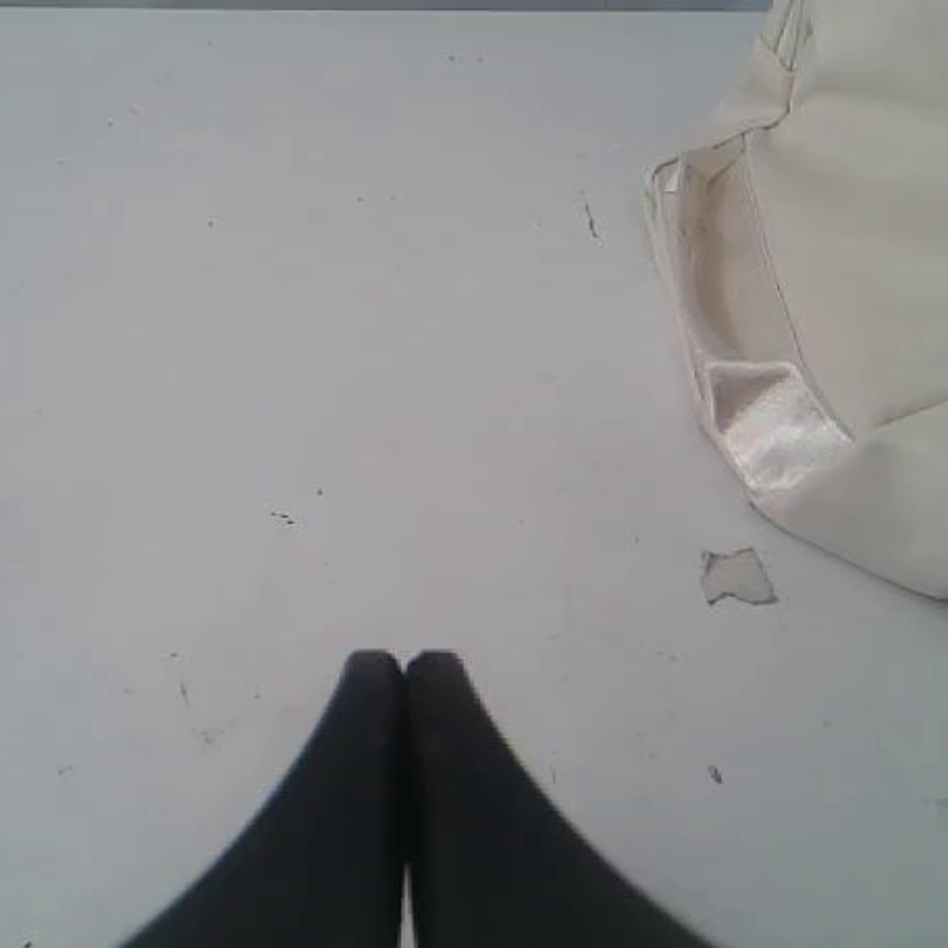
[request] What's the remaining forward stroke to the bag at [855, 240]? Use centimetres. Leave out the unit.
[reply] 26.0
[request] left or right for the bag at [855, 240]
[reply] right
